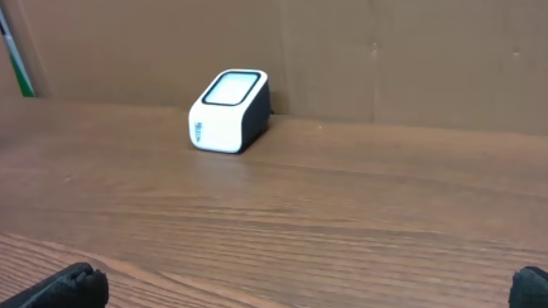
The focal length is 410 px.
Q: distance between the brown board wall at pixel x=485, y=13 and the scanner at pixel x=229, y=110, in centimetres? roughly 36.9 centimeters
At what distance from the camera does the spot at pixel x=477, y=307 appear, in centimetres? Somewhere near 30.6 centimeters.
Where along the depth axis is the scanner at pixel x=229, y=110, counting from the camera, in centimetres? Maybe 58.3 centimeters.
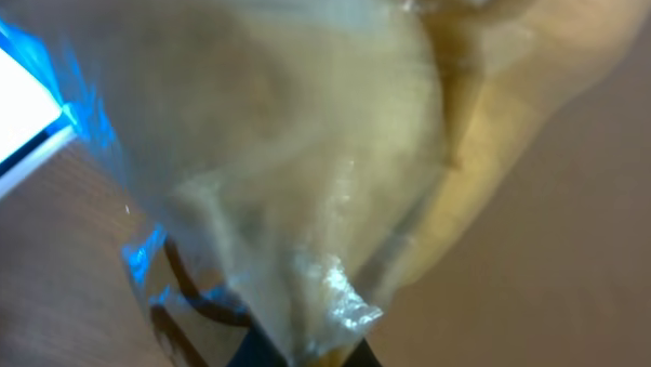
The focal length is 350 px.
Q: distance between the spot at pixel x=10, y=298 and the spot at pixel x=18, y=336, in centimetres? roughly 2.7 centimeters
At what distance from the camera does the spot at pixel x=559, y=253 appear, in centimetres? Somewhere near 40.2 centimeters.
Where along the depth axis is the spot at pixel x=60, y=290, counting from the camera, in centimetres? Maybe 25.9 centimeters.
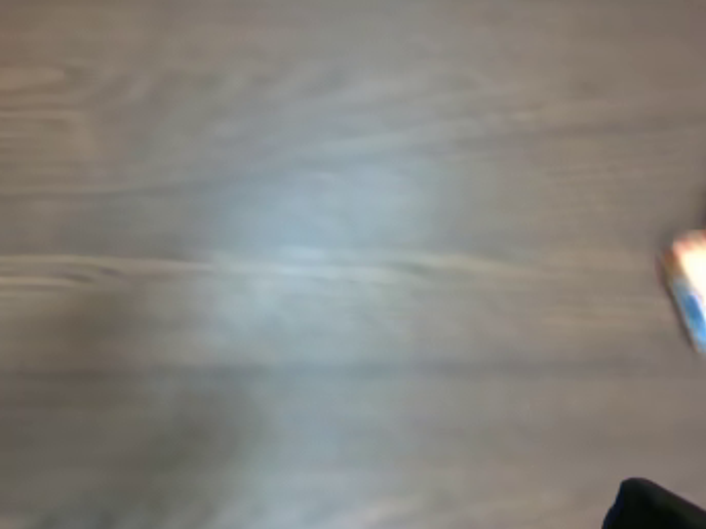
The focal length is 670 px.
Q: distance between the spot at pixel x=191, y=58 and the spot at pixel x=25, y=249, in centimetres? roughly 16.5 centimeters
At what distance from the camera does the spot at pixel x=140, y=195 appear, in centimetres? Somewhere near 42.0 centimeters.
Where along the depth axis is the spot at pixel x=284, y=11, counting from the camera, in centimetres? Maybe 45.0 centimeters.
